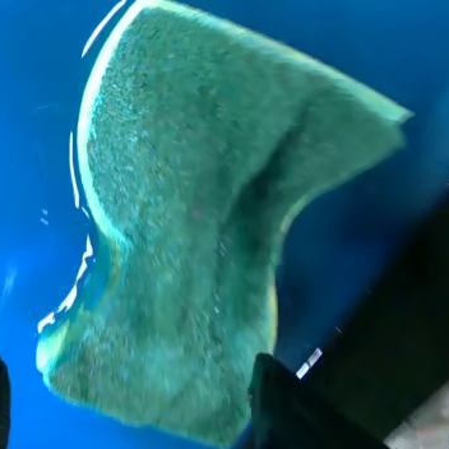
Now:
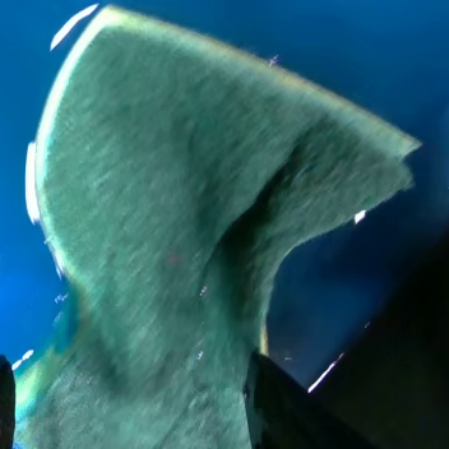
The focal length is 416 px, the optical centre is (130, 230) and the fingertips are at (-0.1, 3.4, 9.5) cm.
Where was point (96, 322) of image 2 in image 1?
[126, 273]
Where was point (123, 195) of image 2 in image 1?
[156, 151]
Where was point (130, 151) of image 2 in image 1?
[164, 111]
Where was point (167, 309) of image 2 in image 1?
[190, 258]
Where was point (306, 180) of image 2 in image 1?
[312, 139]
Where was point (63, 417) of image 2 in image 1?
[93, 365]
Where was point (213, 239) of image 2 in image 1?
[231, 193]
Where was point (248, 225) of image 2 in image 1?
[261, 179]
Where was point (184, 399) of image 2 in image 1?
[202, 349]
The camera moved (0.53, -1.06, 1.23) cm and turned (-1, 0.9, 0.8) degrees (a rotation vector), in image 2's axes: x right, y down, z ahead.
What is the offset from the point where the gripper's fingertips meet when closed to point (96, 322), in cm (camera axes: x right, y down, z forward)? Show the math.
Match in image 1: (126, 273)
Lens distortion: small
With the camera's turn undone = (126, 273) rotated by (1, -0.9, -0.8) degrees = (120, 266)
Shift in y = 266 − 322 = -56 px
Pixels from centre = 266 − 230 = 36 px
Depth = (focal length × move down − pixels from centre × move ahead) / shift = (416 × (-1.06) − 36 × 1.23) / (-56) = (-440.96 − 44.28) / (-56) = -485.24 / (-56) = 8.7 cm
Right of the camera = (x − centre x) × depth / focal length = (96 − 130) × 8.7 / 416 = -0.7 cm
Down from the camera = (y − centre y) × depth / focal length = (322 − 230) × 8.7 / 416 = 1.9 cm
Offset = (right, down, depth) − fingertips = (-0.7, 1.9, 8.7) − (-0.1, 3.4, 9.5) = (-0.6, -1.5, -0.8) cm
Between the fingers? maybe
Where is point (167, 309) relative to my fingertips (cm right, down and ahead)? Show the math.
Match in image 1: (190, 258)
Lens distortion: small
With the camera's turn undone = (190, 258) rotated by (1, -0.9, -0.8) degrees = (184, 250)
Shift in y = 250 − 309 = -59 px
Pixels from centre = 250 − 230 = 20 px
Depth = (focal length × move down − pixels from centre × move ahead) / shift = (416 × (-1.06) − 20 × 1.23) / (-59) = (-440.96 − 24.6) / (-59) = -465.56 / (-59) = 7.9 cm
Right of the camera = (x − centre x) × depth / focal length = (167 − 130) × 7.9 / 416 = 0.7 cm
Down from the camera = (y − centre y) × depth / focal length = (309 − 230) × 7.9 / 416 = 1.5 cm
Offset = (right, down, depth) − fingertips = (0.7, 1.5, 7.9) − (-0.1, 3.4, 9.5) = (0.8, -1.9, -1.6) cm
Between the fingers? no
